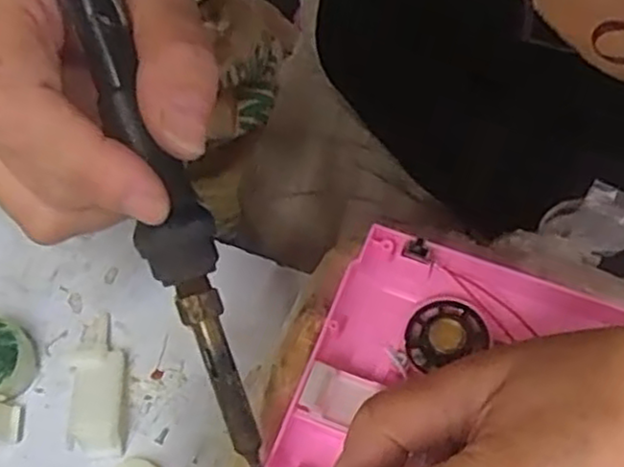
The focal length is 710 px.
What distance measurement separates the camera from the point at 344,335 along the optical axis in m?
0.250

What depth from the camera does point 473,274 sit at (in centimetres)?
24.9

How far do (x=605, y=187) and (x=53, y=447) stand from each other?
0.232 metres

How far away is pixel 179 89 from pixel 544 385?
120 mm

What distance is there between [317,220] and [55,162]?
0.685 feet

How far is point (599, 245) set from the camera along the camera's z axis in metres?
0.278

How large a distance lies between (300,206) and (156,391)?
0.458ft

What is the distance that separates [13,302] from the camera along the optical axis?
30.1 centimetres

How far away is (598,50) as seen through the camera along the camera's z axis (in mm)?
243

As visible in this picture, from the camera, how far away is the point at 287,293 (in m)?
0.296

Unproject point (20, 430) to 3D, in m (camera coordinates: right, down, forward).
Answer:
(-0.115, 0.079, 0.273)

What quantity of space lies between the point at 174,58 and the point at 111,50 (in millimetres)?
21

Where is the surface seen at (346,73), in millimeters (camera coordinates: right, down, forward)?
(21, -92, 441)

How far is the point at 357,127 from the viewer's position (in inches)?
15.64

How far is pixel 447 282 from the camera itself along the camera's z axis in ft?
0.816

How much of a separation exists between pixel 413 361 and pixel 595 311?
0.067 m

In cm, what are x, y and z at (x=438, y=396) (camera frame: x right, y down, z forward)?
(3.5, 4.5, 18.9)

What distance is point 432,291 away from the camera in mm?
248
